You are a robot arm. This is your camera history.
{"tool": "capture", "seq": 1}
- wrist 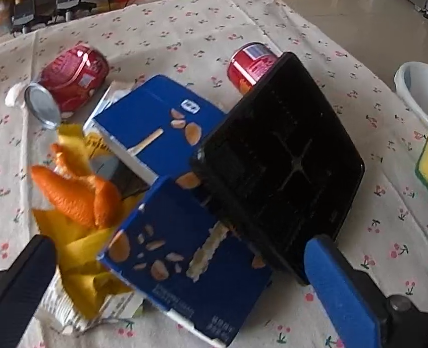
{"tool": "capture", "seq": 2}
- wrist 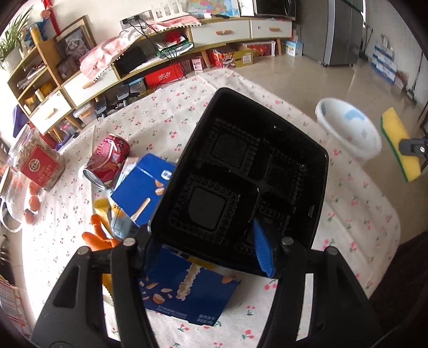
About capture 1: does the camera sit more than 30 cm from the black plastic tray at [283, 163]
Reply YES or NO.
NO
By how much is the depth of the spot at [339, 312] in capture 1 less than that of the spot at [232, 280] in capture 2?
4.0 cm
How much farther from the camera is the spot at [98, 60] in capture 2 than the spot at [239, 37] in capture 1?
31.2 cm
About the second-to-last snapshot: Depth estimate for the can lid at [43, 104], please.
About 25.6 cm
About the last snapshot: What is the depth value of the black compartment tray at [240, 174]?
About 10.5 cm
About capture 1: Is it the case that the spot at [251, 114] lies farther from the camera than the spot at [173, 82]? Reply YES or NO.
NO
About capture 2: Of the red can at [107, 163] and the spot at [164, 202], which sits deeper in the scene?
The red can at [107, 163]
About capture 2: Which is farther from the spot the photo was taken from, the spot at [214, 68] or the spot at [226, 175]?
The spot at [214, 68]
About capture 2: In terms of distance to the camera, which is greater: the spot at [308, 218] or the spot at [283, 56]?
The spot at [283, 56]
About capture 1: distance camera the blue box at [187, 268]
About 16.0 cm
